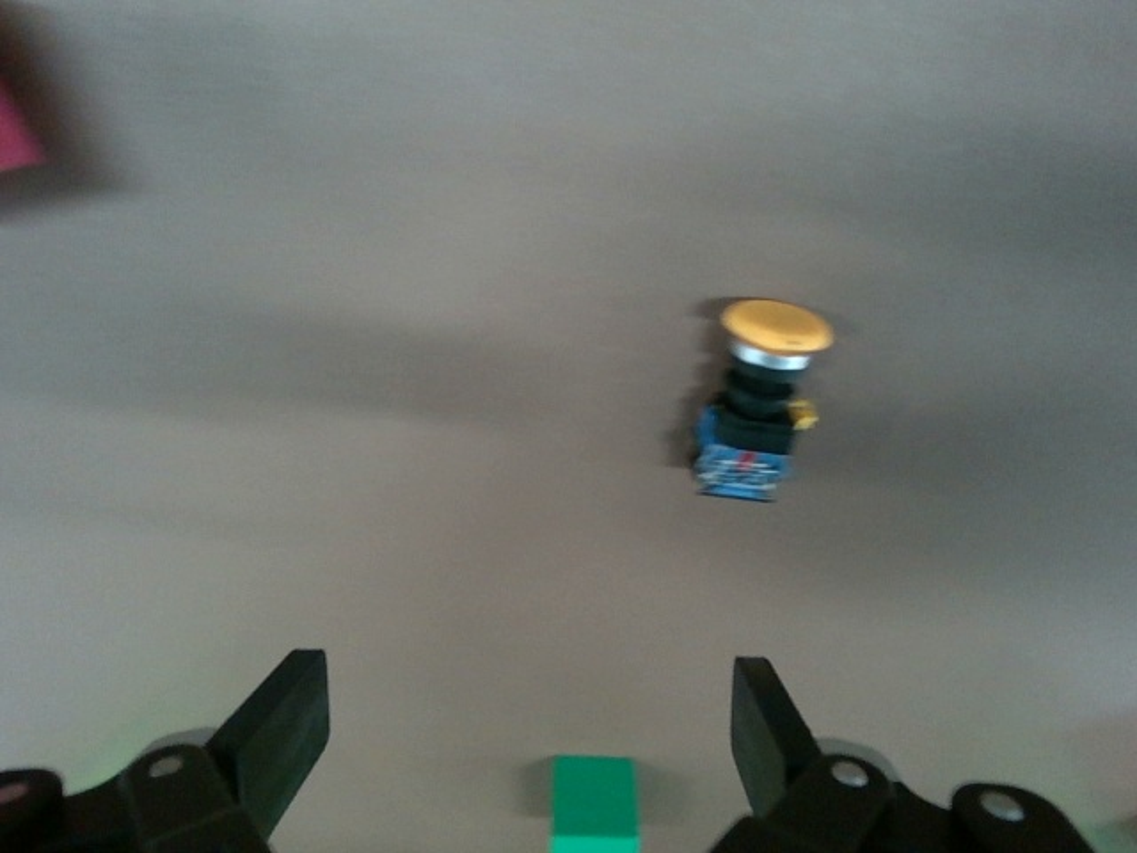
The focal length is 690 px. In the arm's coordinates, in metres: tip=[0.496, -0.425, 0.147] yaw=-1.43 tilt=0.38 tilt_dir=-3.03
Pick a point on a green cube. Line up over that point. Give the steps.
Green cube: pixel (594, 789)
Going straight down, the gripper lands at: (552, 414)
Error right in the image: about 0.018 m
Error up in the image: about -0.238 m
Image right, in the arm's axes = (cos(yaw), sin(yaw)) = (cos(-1.43), sin(-1.43)) = (0.140, -0.990)
Image up, in the arm's axes = (-sin(yaw), cos(yaw)) = (0.990, 0.140)
Move = error right * image right + error up * image up = 0.018 * (0.140, -0.990) + (-0.238) * (0.990, 0.140) = (-0.233, -0.051) m
Target = tip + move = (0.496, -0.425) + (-0.233, -0.051) = (0.263, -0.476) m
Length of the move = sqrt((-0.233)^2 + (-0.051)^2) = 0.239 m
Lined up before the move (within 0.02 m)? 0.239 >= 0.02, so no
